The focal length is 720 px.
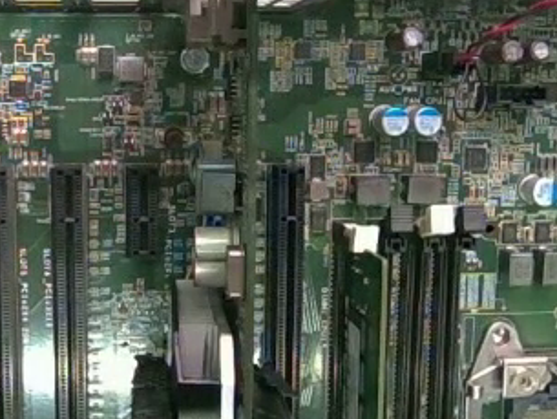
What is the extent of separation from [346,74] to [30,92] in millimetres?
90

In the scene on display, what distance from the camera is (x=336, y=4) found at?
20.6 centimetres

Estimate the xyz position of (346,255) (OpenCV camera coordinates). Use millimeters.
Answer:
(18, 13, 210)

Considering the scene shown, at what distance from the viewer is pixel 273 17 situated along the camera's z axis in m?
0.203

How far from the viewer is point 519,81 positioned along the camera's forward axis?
0.219 m

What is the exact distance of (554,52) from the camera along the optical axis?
0.723ft

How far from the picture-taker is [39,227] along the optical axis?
0.199 meters

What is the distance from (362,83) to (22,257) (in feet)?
0.359

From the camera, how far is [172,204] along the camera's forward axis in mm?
205

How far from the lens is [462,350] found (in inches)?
9.04

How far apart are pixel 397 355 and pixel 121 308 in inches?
3.29

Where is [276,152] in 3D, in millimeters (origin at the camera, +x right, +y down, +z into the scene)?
(-1, -16, 209)

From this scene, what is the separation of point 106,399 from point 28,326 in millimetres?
32

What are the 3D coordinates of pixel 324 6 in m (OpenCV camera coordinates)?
(0.013, -0.058, 0.205)

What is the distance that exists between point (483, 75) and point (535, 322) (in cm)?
7.7

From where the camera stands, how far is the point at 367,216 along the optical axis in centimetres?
21.7

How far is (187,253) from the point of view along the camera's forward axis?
0.683ft

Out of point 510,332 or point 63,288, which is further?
point 510,332

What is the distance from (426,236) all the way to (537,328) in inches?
2.09

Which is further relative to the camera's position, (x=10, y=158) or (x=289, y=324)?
(x=289, y=324)

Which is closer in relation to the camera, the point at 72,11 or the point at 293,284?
the point at 72,11
